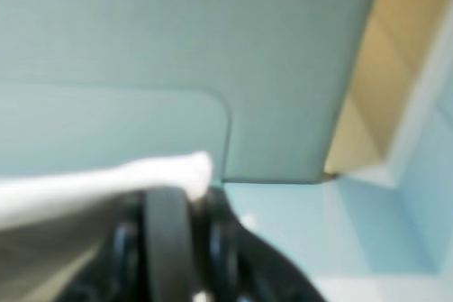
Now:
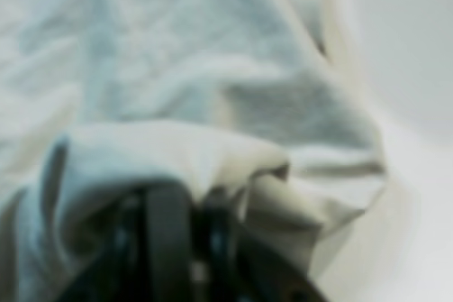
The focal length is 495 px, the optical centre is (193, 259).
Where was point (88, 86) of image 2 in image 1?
out of view
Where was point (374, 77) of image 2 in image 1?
out of view
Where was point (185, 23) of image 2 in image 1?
out of view
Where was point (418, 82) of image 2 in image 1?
out of view
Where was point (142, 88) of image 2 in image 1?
out of view
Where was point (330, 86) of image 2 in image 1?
out of view
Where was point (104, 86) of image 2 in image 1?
out of view
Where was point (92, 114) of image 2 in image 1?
out of view
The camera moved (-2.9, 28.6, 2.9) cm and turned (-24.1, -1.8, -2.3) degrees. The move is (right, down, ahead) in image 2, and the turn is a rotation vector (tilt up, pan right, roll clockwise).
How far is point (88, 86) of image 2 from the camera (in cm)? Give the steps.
Match in image 1: out of view, so can't triangulate
Estimated depth ≈ 20.1 cm
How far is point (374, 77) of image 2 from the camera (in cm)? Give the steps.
Match in image 1: out of view, so can't triangulate
Estimated depth ≈ 23.7 cm
